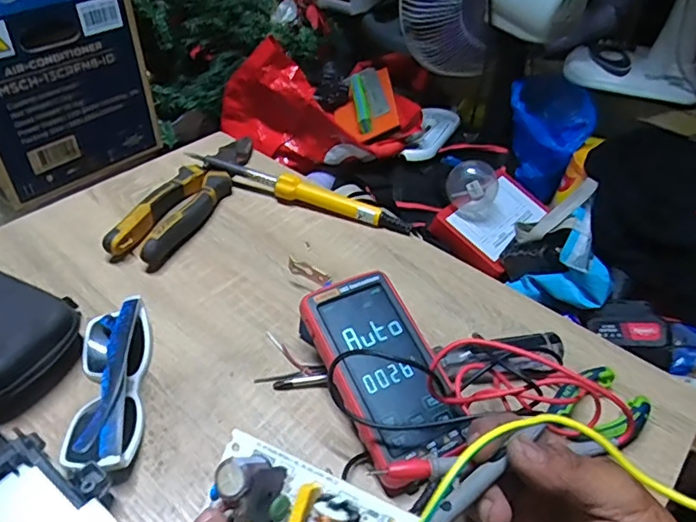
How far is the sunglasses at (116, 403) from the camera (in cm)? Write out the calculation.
Edges: (138, 295), (103, 469)
Actual size across the line of sight ≈ 12.9 cm
Apparent size = √((138 − 103)² + (469 − 295)²) = 177 px
Focal length ≈ 530 px
Depth = focal length × actual size ÷ apparent size = 530 × 12.9 ÷ 177 = 38.6 cm
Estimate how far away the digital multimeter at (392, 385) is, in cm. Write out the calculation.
Edges: (308, 293), (412, 489)
Actual size across the line of sight ≈ 16.2 cm
Apparent size = √((412 − 308)² + (489 − 293)²) = 222 px
Depth = focal length × actual size ÷ apparent size = 530 × 16.2 ÷ 222 = 38.7 cm
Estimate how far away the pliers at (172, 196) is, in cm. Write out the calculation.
Edges: (115, 262), (245, 137)
Actual size across the line of sight ≈ 19.5 cm
Apparent size = √((245 − 115)² + (262 − 137)²) = 180 px
Depth = focal length × actual size ÷ apparent size = 530 × 19.5 ÷ 180 = 57.4 cm
